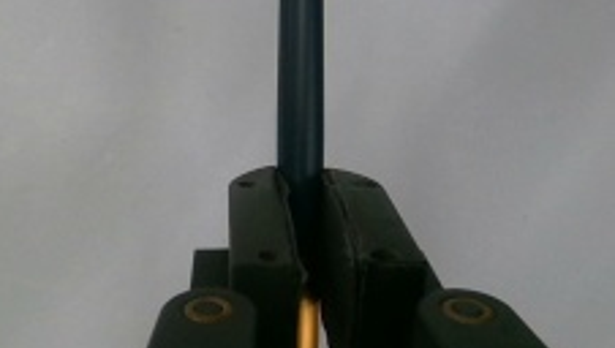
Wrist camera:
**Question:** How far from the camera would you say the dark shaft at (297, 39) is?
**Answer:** Approximately 8.7 centimeters.

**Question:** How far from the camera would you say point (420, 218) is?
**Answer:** Approximately 15.8 centimeters.

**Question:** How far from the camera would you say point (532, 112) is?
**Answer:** Approximately 16.2 centimeters.

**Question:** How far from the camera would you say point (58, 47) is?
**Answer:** Approximately 13.6 centimeters.

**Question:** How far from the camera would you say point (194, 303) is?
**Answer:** Approximately 7.2 centimeters.

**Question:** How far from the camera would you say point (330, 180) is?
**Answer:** Approximately 9.2 centimeters.

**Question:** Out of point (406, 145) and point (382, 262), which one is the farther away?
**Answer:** Point (406, 145).

